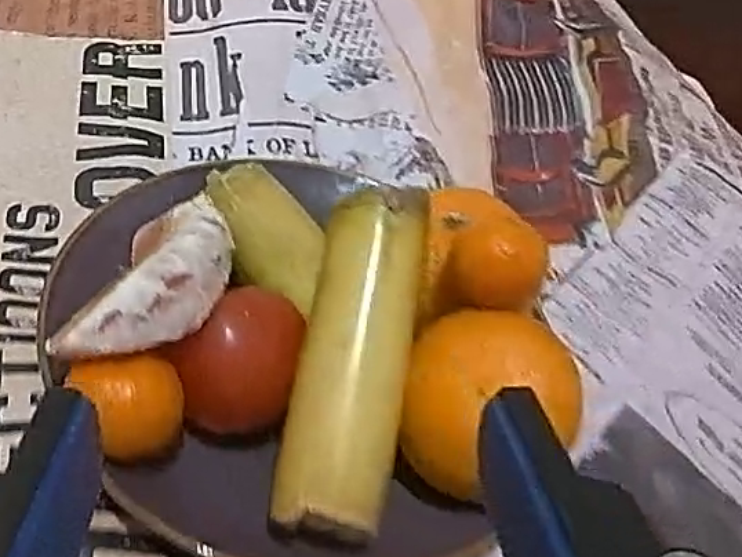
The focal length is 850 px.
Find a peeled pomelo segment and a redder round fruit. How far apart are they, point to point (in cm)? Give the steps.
Peeled pomelo segment: at (181, 255), depth ~ 25.0 cm
Redder round fruit: at (235, 361), depth ~ 25.8 cm
Gap in the image plane ~ 3.7 cm
Depth gap = 25.8 - 25.0 = 0.8 cm
Straight-line distance = sqrt(gap in the image plane**2 + depth gap**2) = sqrt(3.7**2 + 0.8**2) = 3.8 cm
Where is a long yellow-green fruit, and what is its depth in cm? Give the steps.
Position in the image: (342, 423)
Edge pixels: (321, 530), (389, 191)
Apparent span = sqrt((389 - 321)**2 + (530 - 191)**2) = 346 px
Actual span ~ 10.5 cm
Depth = focal length * actual span / apparent span = 850 * 10.5 / 346 = 25.8 cm
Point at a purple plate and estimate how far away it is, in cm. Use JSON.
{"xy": [204, 498], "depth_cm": 25.4}
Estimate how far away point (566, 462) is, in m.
0.097
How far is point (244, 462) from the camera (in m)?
0.272
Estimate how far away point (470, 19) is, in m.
0.474
